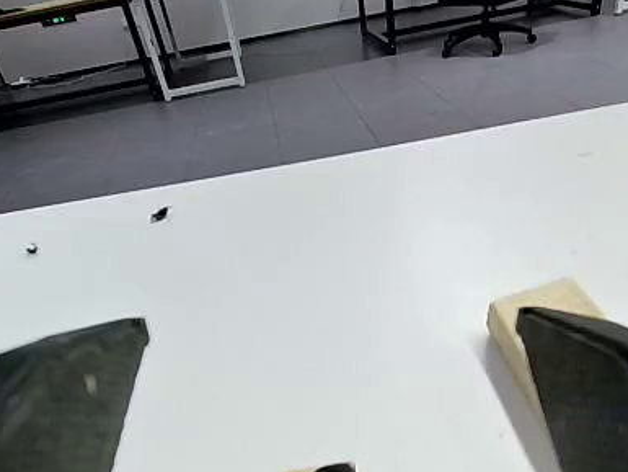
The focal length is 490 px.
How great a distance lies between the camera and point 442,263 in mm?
312

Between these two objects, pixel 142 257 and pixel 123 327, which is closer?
pixel 123 327

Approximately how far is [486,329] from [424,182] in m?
0.17

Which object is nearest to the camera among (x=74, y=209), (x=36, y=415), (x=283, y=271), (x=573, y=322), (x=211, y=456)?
(x=36, y=415)

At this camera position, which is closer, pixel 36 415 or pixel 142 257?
pixel 36 415

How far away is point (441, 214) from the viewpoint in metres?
0.36

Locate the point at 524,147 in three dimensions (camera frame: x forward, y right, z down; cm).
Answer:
(42.4, 17.0, -6.9)

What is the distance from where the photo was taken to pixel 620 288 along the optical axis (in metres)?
0.27

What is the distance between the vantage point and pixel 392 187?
40.4cm

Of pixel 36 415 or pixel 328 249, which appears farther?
pixel 328 249

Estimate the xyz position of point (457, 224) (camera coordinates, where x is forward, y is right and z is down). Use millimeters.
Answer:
(345, 98, -7)

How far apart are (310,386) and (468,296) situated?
0.11 metres

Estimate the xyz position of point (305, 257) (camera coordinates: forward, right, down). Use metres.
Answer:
(0.340, -0.006, 0.015)

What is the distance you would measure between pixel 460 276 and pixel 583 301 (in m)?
0.08

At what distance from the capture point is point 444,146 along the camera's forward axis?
17.71 inches

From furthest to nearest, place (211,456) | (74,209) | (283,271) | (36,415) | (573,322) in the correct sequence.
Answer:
(74,209) > (283,271) > (211,456) > (573,322) > (36,415)

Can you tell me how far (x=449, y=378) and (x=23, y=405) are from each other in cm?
20.5

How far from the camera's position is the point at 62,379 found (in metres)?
0.07

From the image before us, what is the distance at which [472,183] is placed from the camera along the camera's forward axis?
38.8cm

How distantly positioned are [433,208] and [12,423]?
33.9cm

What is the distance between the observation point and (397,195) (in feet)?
1.29

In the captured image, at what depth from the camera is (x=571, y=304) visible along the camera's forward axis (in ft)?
0.73

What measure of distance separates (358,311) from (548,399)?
0.20 meters
